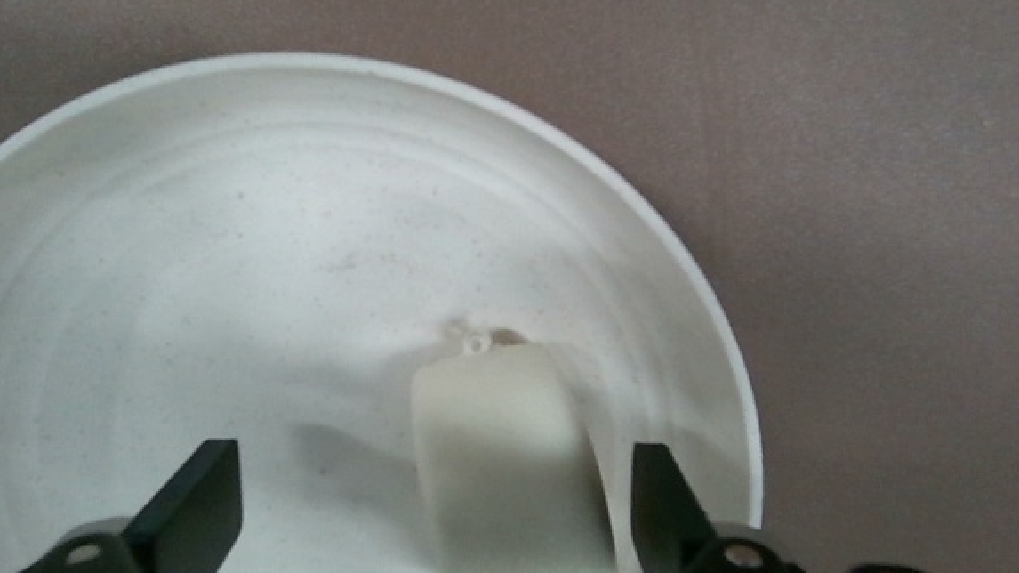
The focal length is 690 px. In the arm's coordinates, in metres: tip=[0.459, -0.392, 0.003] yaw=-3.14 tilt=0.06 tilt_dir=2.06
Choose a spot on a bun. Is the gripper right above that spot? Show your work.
Bun: at (509, 486)
Going straight down, the gripper lands at: (435, 485)
Error right in the picture ~ 0.016 m
Error up in the picture ~ 0.014 m
Picture right, in the arm's axes = (cos(yaw), sin(yaw)) = (cos(-3.14), sin(-3.14)) = (-1.000, -0.002)
Picture up, in the arm's axes = (-sin(yaw), cos(yaw)) = (0.002, -1.000)
Move = error right * picture right + error up * picture up = 0.016 * (-1.000, -0.002) + 0.014 * (0.002, -1.000) = (-0.016, -0.014) m
New position = tip + move = (0.459, -0.392) + (-0.016, -0.014) = (0.443, -0.406) m
Distance to move = sqrt((-0.016)**2 + (-0.014)**2) = 0.021 m
Lined up (within 0.02 m)? 0.021 >= 0.02, so no
